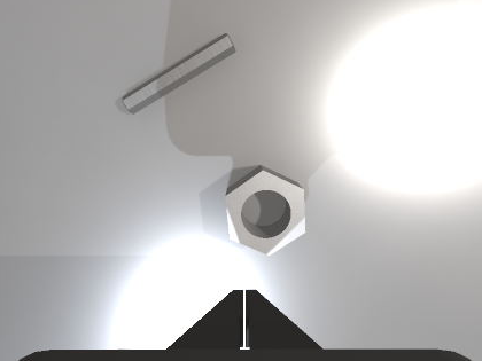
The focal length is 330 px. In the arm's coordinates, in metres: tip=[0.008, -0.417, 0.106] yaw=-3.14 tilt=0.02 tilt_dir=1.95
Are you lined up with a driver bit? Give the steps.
Driver bit: pixel (179, 73)
Where the gripper would land: (243, 261)
Gap right in the image ≈ -0.031 m
Gap up in the image ≈ 0.100 m
Image right, in the arm's axes = (cos(yaw), sin(yaw)) = (cos(-3.14), sin(-3.14)) = (-1.000, -0.002)
Image up, in the arm's axes = (-sin(yaw), cos(yaw)) = (0.002, -1.000)
Move = gap right × image right + gap up × image up = -0.031 × (-1.000, -0.002) + 0.100 × (0.002, -1.000) = (0.031, -0.100) m
Target = tip + move = (0.008, -0.417) + (0.031, -0.100) = (0.039, -0.517) m
Distance to move = √(0.031² + (-0.100)²) = 0.105 m
Lined up (within 0.02 m)? 0.105 ≥ 0.02, so no
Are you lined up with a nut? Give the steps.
Nut: pixel (274, 230)
Where the gripper would land: (243, 261)
Gap right in the image ≈ 0.016 m
Gap up in the image ≈ 0.023 m
Image right, in the arm's axes = (cos(yaw), sin(yaw)) = (cos(-3.14), sin(-3.14)) = (-1.000, -0.002)
Image up, in the arm's axes = (-sin(yaw), cos(yaw)) = (0.002, -1.000)
Move = gap right × image right + gap up × image up = 0.016 × (-1.000, -0.002) + 0.023 × (0.002, -1.000) = (-0.016, -0.023) m
Target = tip + move = (0.008, -0.417) + (-0.016, -0.023) = (-0.008, -0.440) m
Distance to move = √((-0.016)² + (-0.023)²) = 0.028 m
Lined up (within 0.02 m)? 0.028 ≥ 0.02, so no
